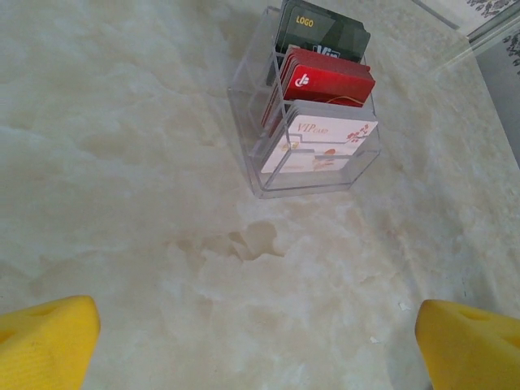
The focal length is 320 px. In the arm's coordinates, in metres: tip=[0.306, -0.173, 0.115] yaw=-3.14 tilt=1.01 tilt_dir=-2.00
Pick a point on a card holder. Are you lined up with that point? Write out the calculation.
Card holder: at (253, 84)
Going straight down, the gripper lands at: (151, 325)
Gap right in the picture: about 0.046 m
Gap up in the picture: about 0.171 m
Picture right, in the arm's axes = (cos(yaw), sin(yaw)) = (cos(-3.14), sin(-3.14)) = (-1.000, -0.002)
Picture up, in the arm's axes = (-sin(yaw), cos(yaw)) = (0.002, -1.000)
Move = gap right * picture right + gap up * picture up = 0.046 * (-1.000, -0.002) + 0.171 * (0.002, -1.000) = (-0.046, -0.171) m
Goal = tip + move = (0.306, -0.173) + (-0.046, -0.171) = (0.260, -0.344) m
Distance to move = sqrt((-0.046)^2 + (-0.171)^2) = 0.177 m
Lined up (within 0.02 m)? 0.177 >= 0.02, so no
